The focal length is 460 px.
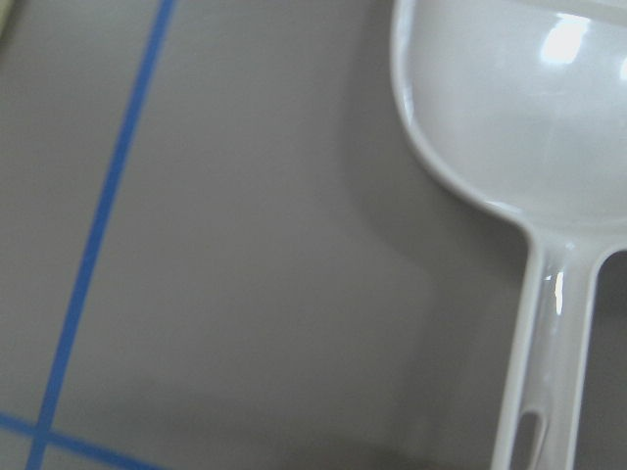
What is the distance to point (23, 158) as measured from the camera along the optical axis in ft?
1.00

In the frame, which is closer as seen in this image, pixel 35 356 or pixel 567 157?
pixel 567 157

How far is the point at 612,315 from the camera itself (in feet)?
0.92

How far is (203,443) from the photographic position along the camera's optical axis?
299 mm

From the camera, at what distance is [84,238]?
30.3cm

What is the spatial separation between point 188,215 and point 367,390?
0.16 m

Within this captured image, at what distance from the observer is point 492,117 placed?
28.5cm

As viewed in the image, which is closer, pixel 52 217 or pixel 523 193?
pixel 523 193

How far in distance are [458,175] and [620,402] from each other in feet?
0.57

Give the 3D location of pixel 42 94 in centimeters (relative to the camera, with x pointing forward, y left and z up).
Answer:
(30.4, 18.2, 9.6)

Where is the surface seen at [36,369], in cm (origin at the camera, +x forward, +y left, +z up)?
(30.6, 18.7, -8.9)

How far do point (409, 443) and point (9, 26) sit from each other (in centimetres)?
38.2

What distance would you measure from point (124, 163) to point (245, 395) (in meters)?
0.17

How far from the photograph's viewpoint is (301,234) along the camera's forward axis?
0.963 ft

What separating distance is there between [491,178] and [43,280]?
300 millimetres

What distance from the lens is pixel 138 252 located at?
301 millimetres

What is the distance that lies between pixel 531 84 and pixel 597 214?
0.09 metres

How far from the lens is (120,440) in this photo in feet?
0.99

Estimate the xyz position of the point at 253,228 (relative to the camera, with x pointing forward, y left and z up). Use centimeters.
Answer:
(29.5, 3.9, 0.6)

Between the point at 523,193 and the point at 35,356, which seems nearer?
the point at 523,193

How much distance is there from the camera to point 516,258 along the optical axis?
0.28 metres
